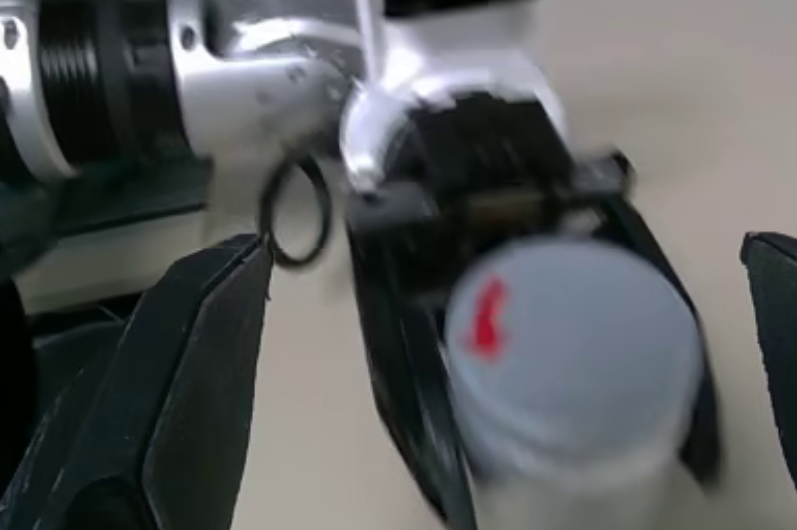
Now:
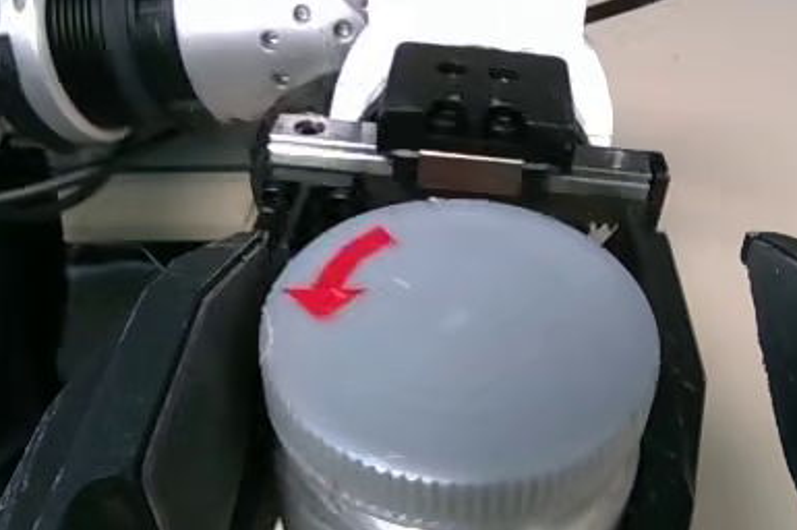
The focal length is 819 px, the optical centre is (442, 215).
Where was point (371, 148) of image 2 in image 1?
moved
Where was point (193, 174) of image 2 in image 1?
[136, 224]
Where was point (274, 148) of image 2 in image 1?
moved
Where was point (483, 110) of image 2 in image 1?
moved
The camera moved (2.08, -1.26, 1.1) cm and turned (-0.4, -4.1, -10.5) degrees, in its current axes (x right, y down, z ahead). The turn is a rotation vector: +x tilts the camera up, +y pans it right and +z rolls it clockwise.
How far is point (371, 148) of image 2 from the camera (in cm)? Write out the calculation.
In image 1: it moved, so can't triangulate
Depth ≈ 16.5 cm
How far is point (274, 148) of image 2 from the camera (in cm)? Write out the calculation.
In image 1: it moved, so can't triangulate
Depth ≈ 16.4 cm
